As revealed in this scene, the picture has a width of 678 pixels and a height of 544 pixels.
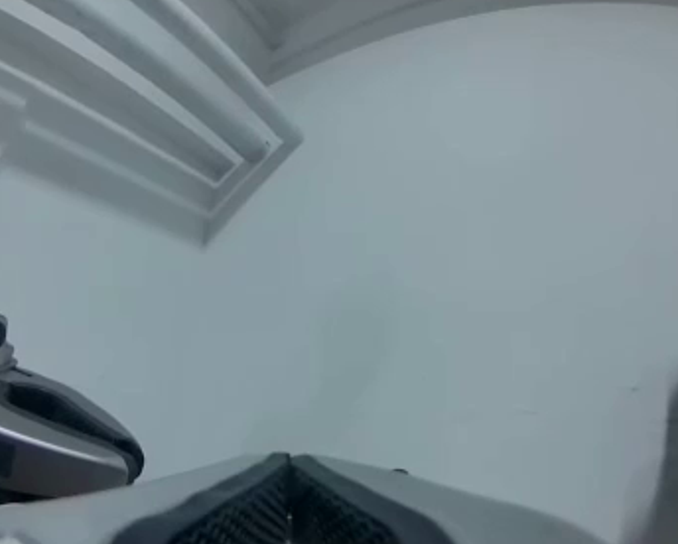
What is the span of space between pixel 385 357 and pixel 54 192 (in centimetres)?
129.4

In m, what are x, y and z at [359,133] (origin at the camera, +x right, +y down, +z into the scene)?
(0.093, -0.563, 1.190)

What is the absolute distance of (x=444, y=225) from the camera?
3.089ft

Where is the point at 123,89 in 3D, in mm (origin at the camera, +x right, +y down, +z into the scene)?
(-844, -789, 953)

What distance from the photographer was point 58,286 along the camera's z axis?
0.766m

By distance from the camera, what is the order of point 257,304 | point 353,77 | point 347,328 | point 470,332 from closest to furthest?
point 470,332 < point 347,328 < point 257,304 < point 353,77

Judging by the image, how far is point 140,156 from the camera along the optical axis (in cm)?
112.5

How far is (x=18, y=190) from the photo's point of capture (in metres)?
0.665

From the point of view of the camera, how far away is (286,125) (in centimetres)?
122.9

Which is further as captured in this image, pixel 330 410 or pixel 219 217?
pixel 219 217

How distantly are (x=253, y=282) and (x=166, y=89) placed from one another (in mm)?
865

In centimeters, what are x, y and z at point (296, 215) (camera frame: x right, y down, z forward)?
(-16.7, -22.9, 119.7)

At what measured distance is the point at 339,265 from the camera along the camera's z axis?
104.9 centimetres

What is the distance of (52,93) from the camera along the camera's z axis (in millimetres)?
761

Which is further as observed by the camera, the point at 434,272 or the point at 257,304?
the point at 257,304

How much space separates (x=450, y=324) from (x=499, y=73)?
0.963 m

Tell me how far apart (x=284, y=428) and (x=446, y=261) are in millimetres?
772

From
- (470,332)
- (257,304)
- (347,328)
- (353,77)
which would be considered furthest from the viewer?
(353,77)

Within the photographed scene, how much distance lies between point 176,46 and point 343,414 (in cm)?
144.4

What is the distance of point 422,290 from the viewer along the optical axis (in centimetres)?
91.0

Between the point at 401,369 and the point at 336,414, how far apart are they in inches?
10.08

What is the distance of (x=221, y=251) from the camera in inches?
52.31

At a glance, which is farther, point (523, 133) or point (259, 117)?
point (259, 117)
